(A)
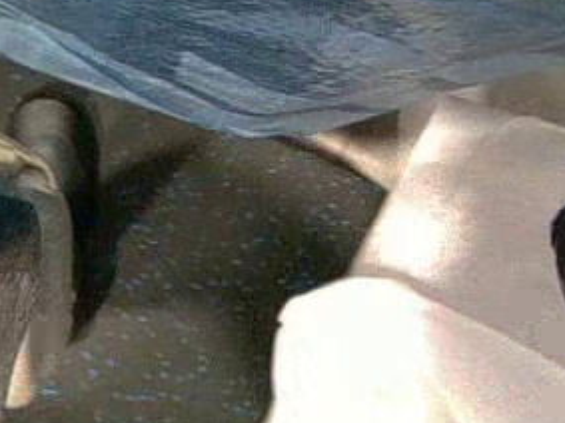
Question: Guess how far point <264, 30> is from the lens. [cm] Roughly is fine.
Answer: 16

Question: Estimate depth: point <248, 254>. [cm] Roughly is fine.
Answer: 62

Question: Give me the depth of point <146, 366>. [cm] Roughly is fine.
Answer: 63

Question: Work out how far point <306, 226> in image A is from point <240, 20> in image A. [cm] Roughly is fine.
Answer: 47

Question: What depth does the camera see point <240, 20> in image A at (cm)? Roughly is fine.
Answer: 15

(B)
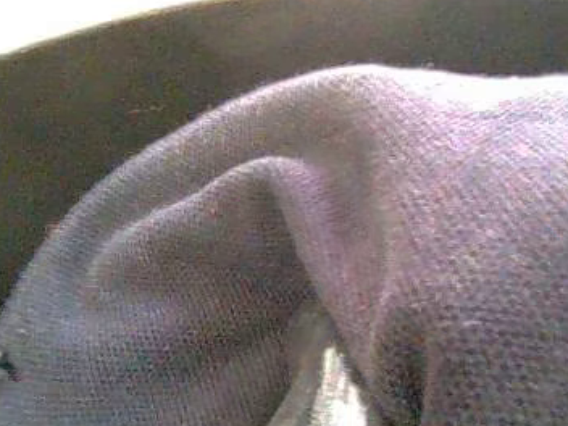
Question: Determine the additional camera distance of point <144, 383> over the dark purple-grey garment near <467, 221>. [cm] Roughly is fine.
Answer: 4

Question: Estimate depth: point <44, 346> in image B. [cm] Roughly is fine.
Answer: 11

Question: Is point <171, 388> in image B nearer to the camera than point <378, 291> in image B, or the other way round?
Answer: point <378, 291> in image B

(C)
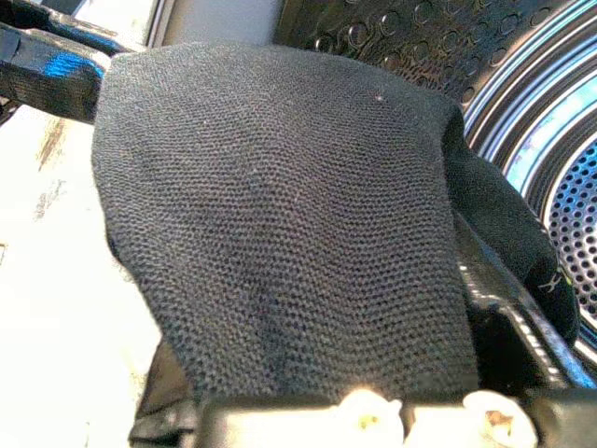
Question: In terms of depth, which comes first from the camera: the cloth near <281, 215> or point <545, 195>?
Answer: cloth near <281, 215>

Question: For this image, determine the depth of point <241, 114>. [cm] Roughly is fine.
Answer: 7

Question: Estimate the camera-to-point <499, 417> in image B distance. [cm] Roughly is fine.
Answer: 6

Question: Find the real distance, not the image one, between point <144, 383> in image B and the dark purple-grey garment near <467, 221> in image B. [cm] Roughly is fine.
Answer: 6

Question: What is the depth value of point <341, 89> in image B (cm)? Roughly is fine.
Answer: 8

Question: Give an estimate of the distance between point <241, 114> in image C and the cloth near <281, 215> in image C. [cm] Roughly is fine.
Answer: 2

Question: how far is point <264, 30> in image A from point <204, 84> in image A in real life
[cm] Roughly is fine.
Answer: 8

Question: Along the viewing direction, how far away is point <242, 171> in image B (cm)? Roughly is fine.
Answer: 9

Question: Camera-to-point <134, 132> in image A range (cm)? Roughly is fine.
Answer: 59

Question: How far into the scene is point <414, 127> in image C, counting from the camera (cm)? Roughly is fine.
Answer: 7

